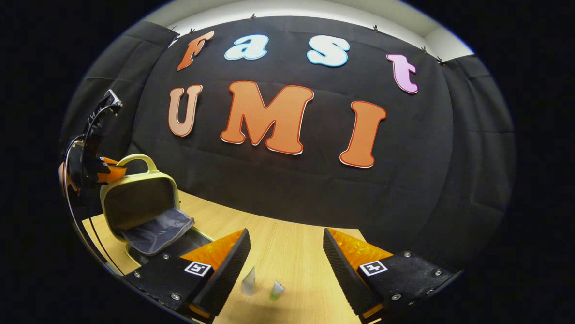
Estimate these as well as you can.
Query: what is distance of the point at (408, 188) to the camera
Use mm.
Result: 546
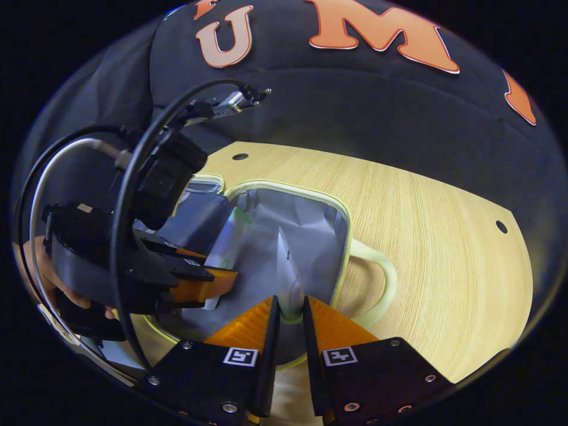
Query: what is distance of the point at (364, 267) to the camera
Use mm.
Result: 259
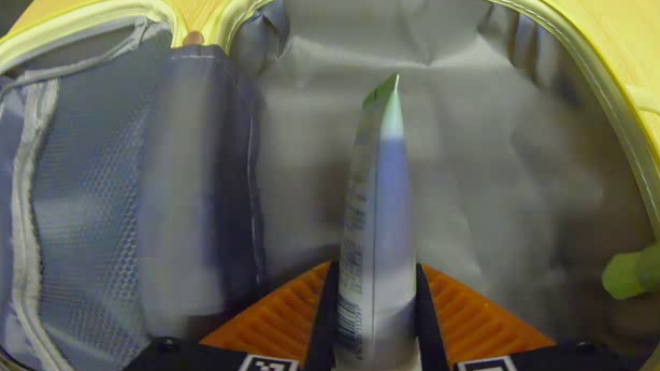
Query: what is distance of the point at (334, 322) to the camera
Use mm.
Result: 107
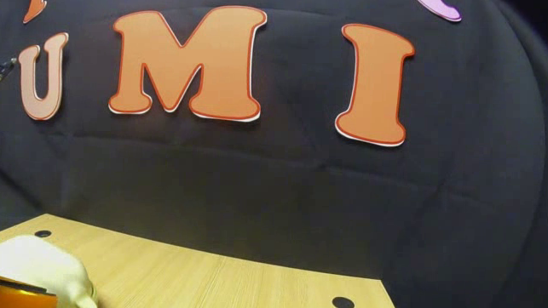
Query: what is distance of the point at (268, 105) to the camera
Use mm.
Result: 563
